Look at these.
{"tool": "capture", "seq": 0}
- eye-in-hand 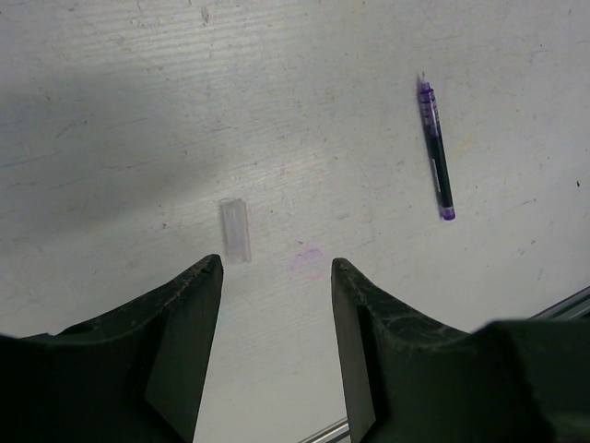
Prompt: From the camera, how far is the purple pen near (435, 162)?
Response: Somewhere near 27.7 centimetres.

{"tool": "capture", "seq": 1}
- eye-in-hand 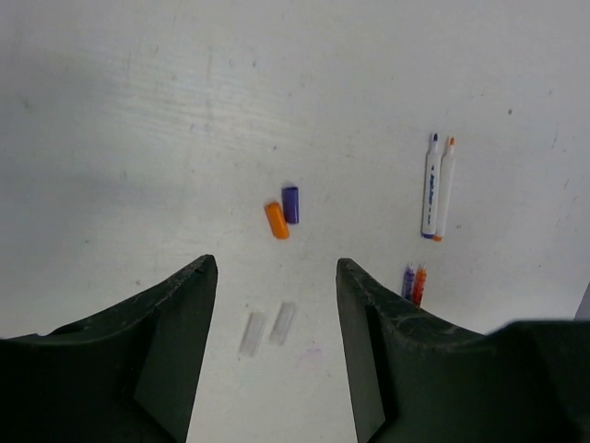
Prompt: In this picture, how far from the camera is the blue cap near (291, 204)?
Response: It's 30.0 centimetres away.

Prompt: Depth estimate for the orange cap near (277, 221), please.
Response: Somewhere near 29.9 centimetres.

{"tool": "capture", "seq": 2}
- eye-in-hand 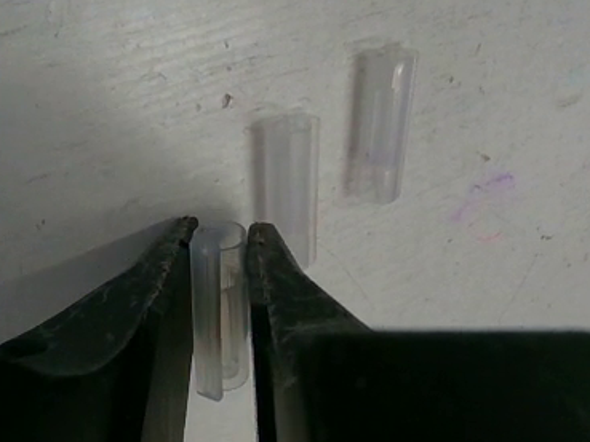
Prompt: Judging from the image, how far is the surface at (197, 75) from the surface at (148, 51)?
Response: About 1.3 centimetres apart.

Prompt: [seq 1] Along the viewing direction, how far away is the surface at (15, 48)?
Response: It's roughly 19.9 centimetres from the lens.

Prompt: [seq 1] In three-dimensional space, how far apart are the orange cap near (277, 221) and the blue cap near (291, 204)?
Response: Around 1.8 centimetres.

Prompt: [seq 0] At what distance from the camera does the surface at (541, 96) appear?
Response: Roughly 30.3 centimetres from the viewpoint.

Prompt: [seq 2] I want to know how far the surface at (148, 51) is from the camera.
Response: Estimated at 12.4 centimetres.

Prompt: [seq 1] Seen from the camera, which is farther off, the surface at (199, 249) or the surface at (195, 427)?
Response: Probably the surface at (195, 427).

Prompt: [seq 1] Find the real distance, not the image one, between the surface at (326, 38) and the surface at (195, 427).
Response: Roughly 35.8 centimetres in a straight line.

